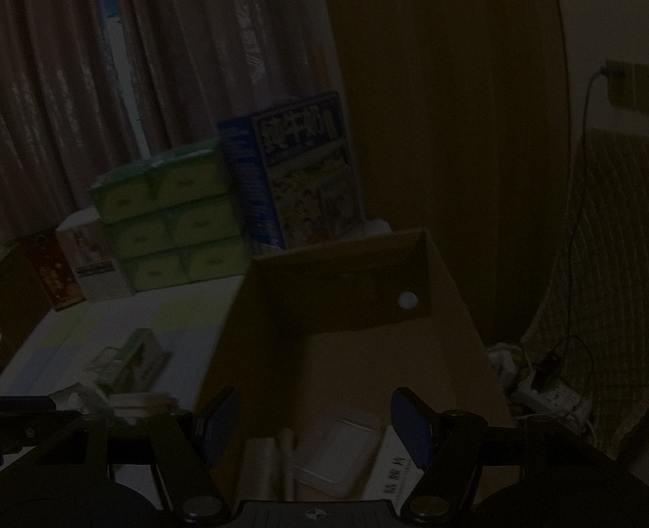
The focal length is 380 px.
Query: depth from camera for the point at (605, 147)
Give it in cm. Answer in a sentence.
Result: It's 54.4 centimetres away.
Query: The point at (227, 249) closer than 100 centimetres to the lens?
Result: Yep
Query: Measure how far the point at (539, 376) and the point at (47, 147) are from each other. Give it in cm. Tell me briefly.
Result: Estimated: 195.7 centimetres.
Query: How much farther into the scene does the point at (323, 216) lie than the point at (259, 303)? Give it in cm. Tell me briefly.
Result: Roughly 26.1 centimetres farther from the camera.
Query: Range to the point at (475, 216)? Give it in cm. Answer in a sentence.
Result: The depth is 80.2 centimetres.
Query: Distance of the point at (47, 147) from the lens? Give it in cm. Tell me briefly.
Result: Somewhere near 137.1 centimetres.
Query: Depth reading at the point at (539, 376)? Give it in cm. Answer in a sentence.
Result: It's 61.3 centimetres away.
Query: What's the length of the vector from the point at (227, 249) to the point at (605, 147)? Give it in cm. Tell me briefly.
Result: approx 71.6 centimetres
